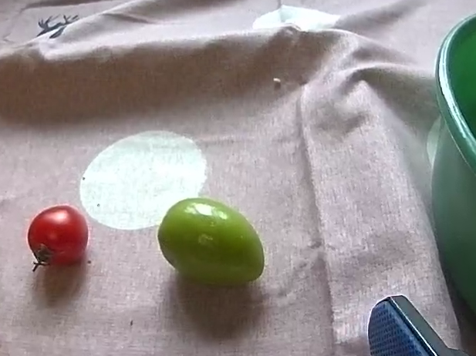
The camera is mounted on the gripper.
1. Placing cropped thumbnails of the green fruit at pixel (210, 240) and the tomato at pixel (59, 235) side by side in their original left-to-right order, which would be at the left end, the tomato at pixel (59, 235) or the green fruit at pixel (210, 240)?
the tomato
2. After img = np.flipud(img), which side of the tomato at pixel (59, 235) is the green fruit at pixel (210, 240) on, left or right?
right
